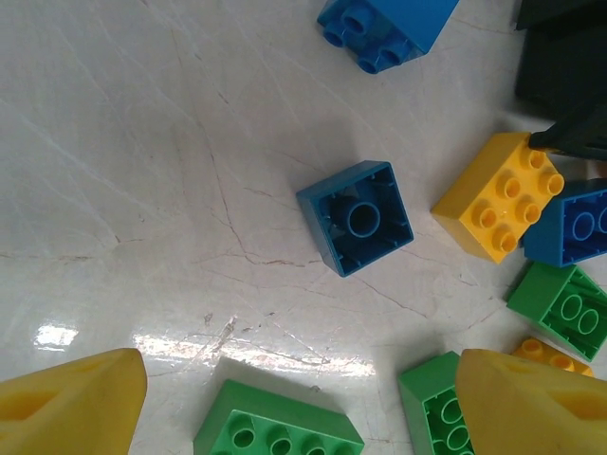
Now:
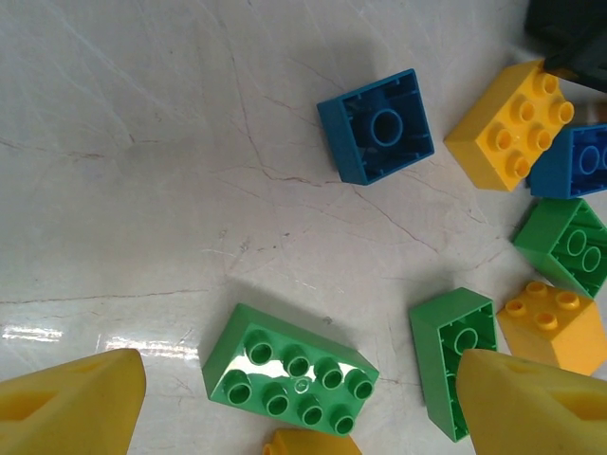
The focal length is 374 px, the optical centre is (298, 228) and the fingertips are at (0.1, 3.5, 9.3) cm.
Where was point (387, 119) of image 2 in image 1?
[364, 211]
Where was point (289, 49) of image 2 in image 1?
[268, 141]
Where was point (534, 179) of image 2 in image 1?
[527, 241]
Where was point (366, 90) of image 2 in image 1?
[341, 188]
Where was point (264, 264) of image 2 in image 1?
[250, 343]
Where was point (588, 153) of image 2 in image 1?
[582, 219]
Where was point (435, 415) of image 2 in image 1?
out of view
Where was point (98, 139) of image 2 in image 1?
[85, 243]
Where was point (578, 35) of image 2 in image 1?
[567, 112]
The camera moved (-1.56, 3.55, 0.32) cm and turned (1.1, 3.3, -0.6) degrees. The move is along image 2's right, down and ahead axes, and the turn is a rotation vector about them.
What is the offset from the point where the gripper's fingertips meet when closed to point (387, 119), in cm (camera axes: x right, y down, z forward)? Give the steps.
In image 1: (364, 211)
Lens distortion: small
Without the rotation = (364, 211) rotated by (-1.1, -3.3, 0.6) degrees = (342, 219)
Parallax in y = 219 - 119 = 100 px
Pixels from centre = 219 - 228 = -9 px
Depth = (focal length * move down - pixels from centre * move ahead) / parallax = (374 * 3.55 - (-9) * 0.32) / 100 = (1327.7 - (-2.88)) / 100 = 1330.58 / 100 = 13.3 cm
Right of the camera = (x - centre x) * depth / focal length = (387 - 298) * 13.3 / 374 = 3.2 cm
Down from the camera = (y - centre y) * depth / focal length = (119 - 228) * 13.3 / 374 = -3.9 cm
Offset = (right, down, depth) - fingertips = (3.2, -3.9, 13.3) - (0.1, 3.5, 9.3) = (3.1, -7.4, 4.0) cm
Between the fingers? no
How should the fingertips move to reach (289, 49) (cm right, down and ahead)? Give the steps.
In image 1: (268, 141)
Lens distortion: small
Without the rotation = (268, 141) rotated by (-1.1, -3.3, 0.6) degrees = (247, 148)
Parallax in y = 148 - 49 = 99 px
Pixels from centre = 148 - 228 = -80 px
Depth = (focal length * move down - pixels from centre * move ahead) / parallax = (374 * 3.55 - (-80) * 0.32) / 99 = (1327.7 - (-25.6)) / 99 = 1353.3 / 99 = 13.7 cm
Right of the camera = (x - centre x) * depth / focal length = (289 - 298) * 13.7 / 374 = -0.3 cm
Down from the camera = (y - centre y) * depth / focal length = (49 - 228) * 13.7 / 374 = -6.6 cm
Offset = (right, down, depth) - fingertips = (-0.3, -6.6, 13.7) - (0.1, 3.5, 9.3) = (-0.4, -10.1, 4.4) cm
Between the fingers? no
